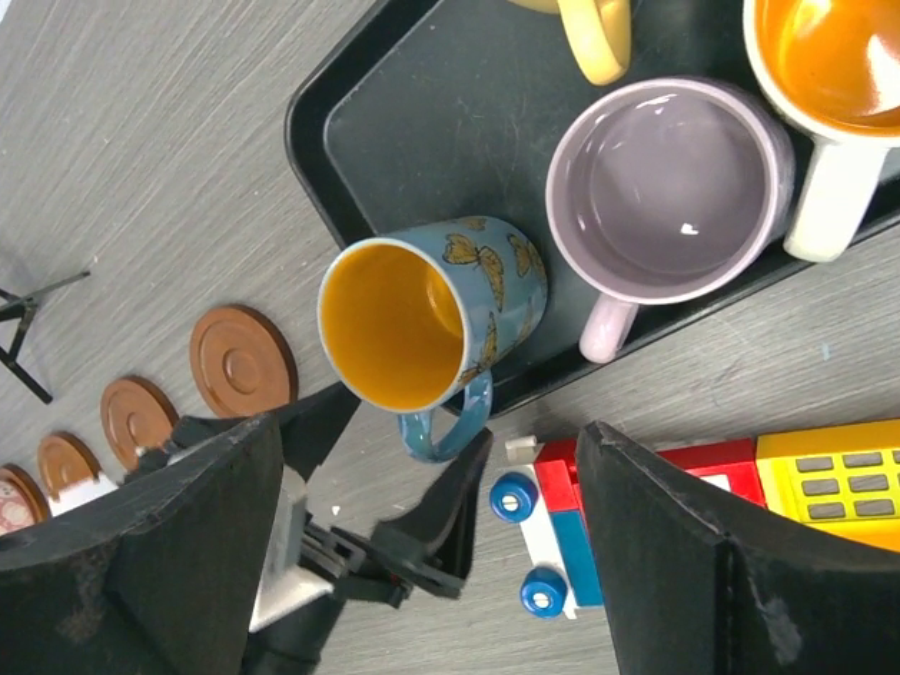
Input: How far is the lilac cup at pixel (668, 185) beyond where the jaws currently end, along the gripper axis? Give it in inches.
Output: 7.5 in more.
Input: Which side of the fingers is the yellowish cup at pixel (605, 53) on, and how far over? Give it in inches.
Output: Probably 2.6 in to the right.
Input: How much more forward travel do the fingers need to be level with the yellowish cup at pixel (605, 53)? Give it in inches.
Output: 6.2 in more.
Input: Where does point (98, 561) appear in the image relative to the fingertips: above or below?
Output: Point (98, 561) appears below the fingertips in the image.
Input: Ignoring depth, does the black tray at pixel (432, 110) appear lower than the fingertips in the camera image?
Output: No.
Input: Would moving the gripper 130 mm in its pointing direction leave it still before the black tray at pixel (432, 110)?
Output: Yes.
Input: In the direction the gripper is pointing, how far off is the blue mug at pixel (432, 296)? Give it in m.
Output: Something like 0.183 m.
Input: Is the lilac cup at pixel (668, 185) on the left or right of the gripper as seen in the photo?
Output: Right for the lilac cup at pixel (668, 185).
